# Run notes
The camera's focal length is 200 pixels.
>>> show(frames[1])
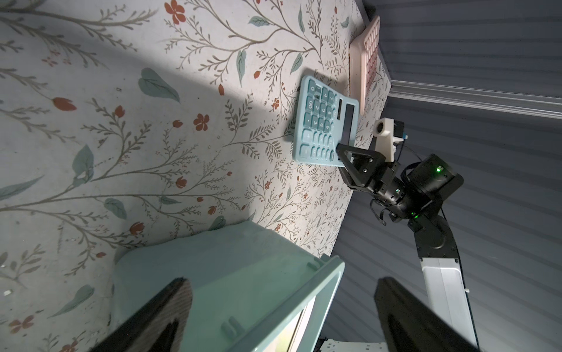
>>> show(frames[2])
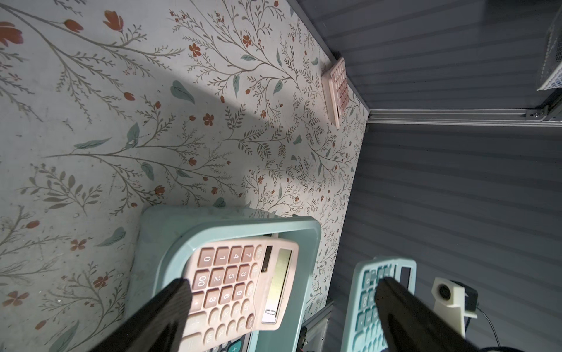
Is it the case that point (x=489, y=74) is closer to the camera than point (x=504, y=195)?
Yes
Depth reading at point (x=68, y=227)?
195mm
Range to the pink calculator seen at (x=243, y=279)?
226mm
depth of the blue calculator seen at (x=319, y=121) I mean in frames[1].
321mm
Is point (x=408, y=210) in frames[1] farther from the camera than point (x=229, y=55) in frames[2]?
Yes
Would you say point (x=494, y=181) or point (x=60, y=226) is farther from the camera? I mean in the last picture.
Point (x=494, y=181)
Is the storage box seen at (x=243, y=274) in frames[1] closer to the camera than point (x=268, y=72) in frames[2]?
Yes
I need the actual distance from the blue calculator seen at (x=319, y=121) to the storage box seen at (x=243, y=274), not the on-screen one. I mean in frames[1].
239mm
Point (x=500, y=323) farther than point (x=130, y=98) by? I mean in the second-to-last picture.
388mm
